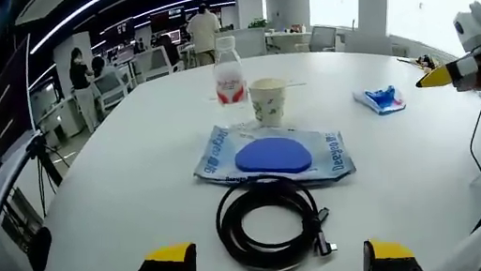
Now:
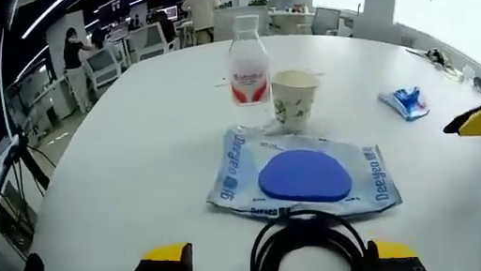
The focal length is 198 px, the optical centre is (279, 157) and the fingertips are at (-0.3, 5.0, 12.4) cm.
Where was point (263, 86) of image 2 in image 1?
[240, 90]
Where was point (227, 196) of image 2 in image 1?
[209, 170]
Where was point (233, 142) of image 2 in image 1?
[218, 134]
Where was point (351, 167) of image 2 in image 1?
[313, 148]
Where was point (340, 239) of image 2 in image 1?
[295, 197]
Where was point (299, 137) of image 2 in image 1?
[272, 129]
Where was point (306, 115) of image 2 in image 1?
[279, 113]
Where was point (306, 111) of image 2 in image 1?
[278, 109]
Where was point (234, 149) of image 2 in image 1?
[218, 139]
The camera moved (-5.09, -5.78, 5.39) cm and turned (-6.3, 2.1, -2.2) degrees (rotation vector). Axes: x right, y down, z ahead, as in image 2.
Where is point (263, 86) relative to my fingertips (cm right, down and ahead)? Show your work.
Match in image 1: (240, 90)
Lens distortion: too large to triangulate
Depth by eye ≈ 24.2 cm
Right of the camera ≈ -2.2 cm
Down from the camera ≈ -9.0 cm
From the fingertips = (right, down, depth) − fingertips = (-2.2, -9.0, 24.2) − (-0.3, 5.0, 12.4) = (-1.9, -14.0, 11.8) cm
Between the fingers? no
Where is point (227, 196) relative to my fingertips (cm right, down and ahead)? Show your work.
Match in image 1: (209, 170)
Lens distortion: small
Without the rotation = (209, 170) rotated by (6.3, -2.1, 2.2) degrees = (201, 145)
Parallax in y = 145 − 196 = -51 px
Pixels from centre = 145 − 157 = -12 px
Depth = (focal length × move down − pixels from centre × move ahead) / parallax = (198 × (-5.78) − (-12) × 5.39) / (-51) = (-1144.44 − (-64.68)) / (-51) = -1079.76 / (-51) = 21.2 cm
Right of the camera ≈ -5.8 cm
Down from the camera ≈ 4.3 cm
From the fingertips = (right, down, depth) − fingertips = (-5.8, 4.3, 21.2) − (-0.3, 5.0, 12.4) = (-5.5, -0.7, 8.8) cm
Between the fingers? no
